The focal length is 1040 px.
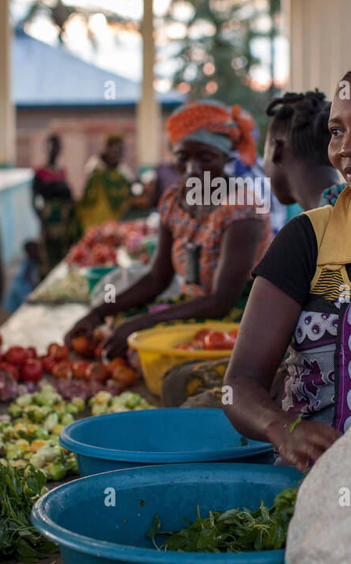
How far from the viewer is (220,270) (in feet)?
11.5

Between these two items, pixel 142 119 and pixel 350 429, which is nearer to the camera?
pixel 350 429

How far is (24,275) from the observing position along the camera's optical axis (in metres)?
8.25

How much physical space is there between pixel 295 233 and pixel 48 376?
1884 mm

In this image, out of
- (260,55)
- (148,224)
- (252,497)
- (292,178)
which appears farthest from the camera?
(260,55)

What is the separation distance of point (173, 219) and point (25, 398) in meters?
1.00

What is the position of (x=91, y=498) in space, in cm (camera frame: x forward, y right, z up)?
(186, -15, -38)

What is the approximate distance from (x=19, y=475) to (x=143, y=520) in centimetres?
36

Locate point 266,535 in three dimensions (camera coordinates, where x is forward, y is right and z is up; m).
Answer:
(1.68, 0.15, -0.40)

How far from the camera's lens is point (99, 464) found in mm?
2214

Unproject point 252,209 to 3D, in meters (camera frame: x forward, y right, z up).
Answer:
(3.52, 0.26, 0.25)

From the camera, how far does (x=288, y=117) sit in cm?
318

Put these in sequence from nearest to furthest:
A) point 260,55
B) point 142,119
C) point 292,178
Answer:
point 292,178 < point 142,119 < point 260,55

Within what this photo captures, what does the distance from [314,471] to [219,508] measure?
47 centimetres

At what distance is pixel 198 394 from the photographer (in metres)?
2.73

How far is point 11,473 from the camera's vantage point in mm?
2141

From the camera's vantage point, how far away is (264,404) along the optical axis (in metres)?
1.86

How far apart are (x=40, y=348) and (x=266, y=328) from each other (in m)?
2.37

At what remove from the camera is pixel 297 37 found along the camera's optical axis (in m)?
14.5

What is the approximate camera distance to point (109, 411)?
121 inches

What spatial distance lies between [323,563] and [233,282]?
86.4 inches

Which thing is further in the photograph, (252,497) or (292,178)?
(292,178)
